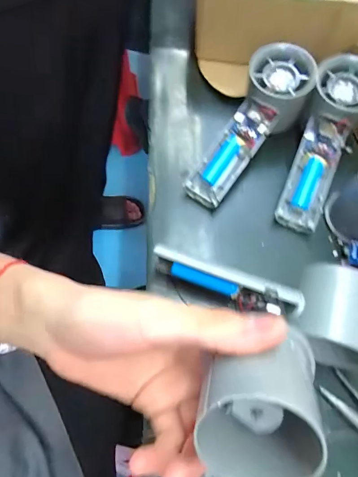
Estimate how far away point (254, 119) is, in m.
0.264
